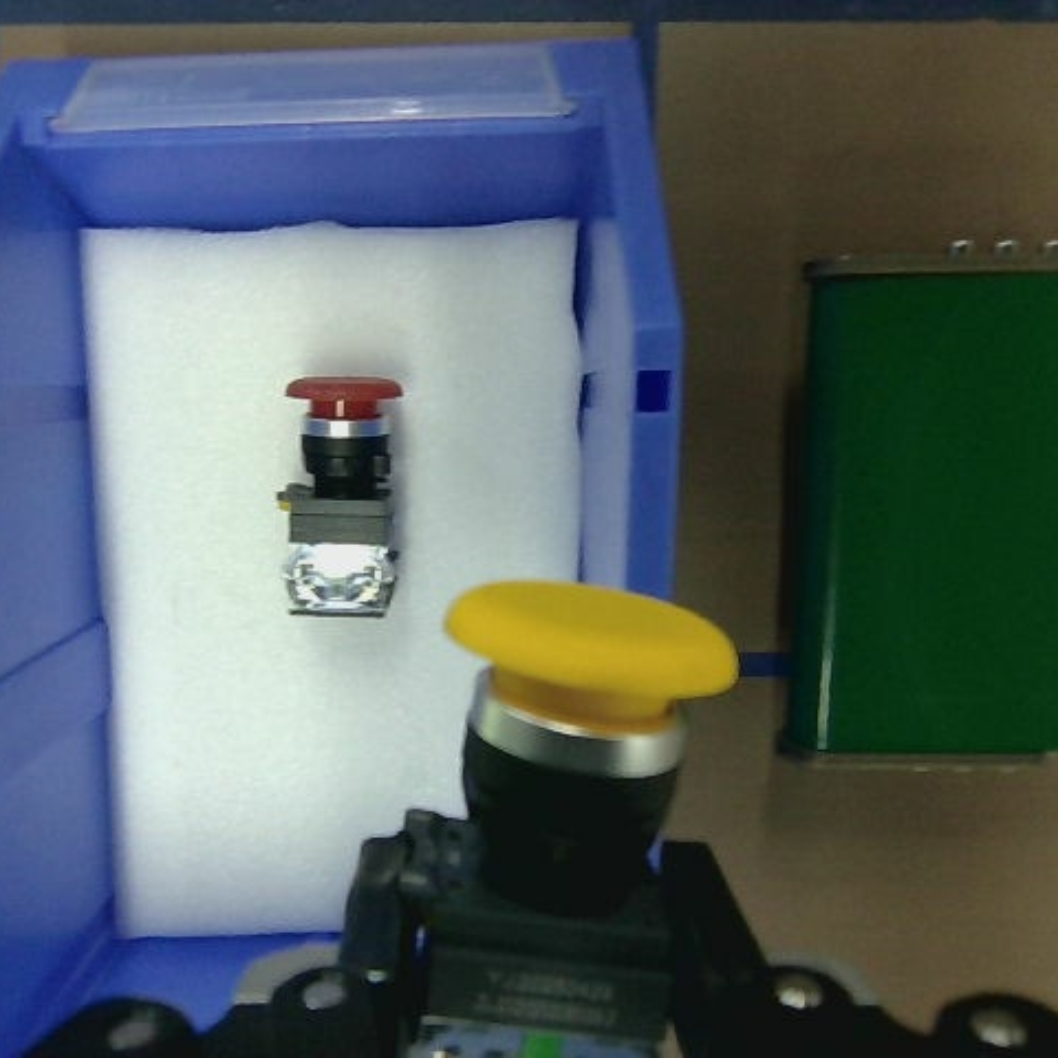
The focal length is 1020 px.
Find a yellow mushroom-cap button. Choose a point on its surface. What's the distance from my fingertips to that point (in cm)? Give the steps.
Where the fingertips would meet: pixel (550, 899), depth ≈ 16.0 cm
Yellow mushroom-cap button: pixel (585, 655), depth ≈ 13.2 cm
Ahead = object depth - fingertip depth = 13.2 - 16.0 = -2.8 cm
Right of the fingertips ≈ 0.2 cm
Down from the fingertips ≈ -4.2 cm
Distance = √(ahead² + right² + down²) = √((-2.8)² + 0.2² + (-4.2)²) = 5.1 cm
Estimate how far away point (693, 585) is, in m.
0.39
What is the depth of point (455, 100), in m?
0.31
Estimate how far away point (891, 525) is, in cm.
32.2
